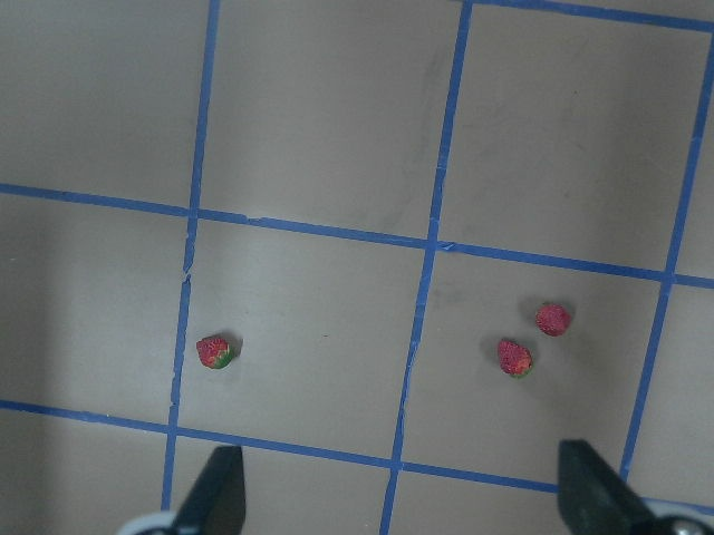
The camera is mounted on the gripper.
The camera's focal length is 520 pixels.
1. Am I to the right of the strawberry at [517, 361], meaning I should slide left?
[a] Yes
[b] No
[b]
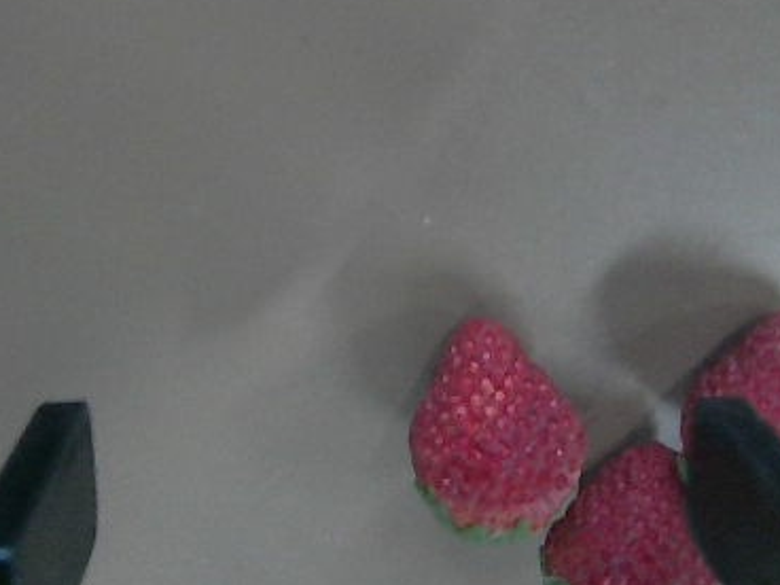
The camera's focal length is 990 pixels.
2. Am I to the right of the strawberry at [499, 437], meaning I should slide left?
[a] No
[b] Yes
[a]
